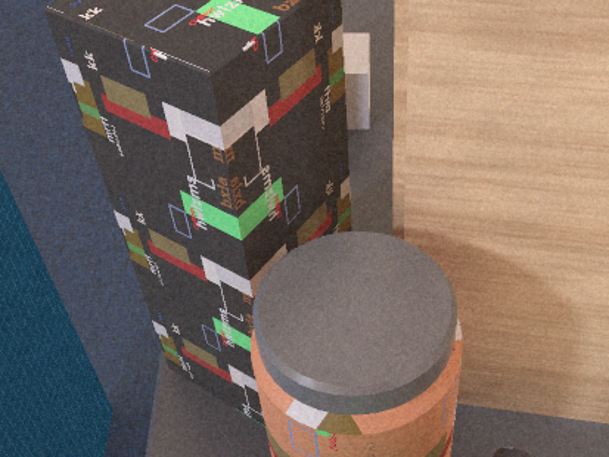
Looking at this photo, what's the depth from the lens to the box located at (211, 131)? 0.243 m
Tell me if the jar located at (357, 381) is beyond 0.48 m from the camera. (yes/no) no
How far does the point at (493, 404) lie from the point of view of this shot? 0.371 m
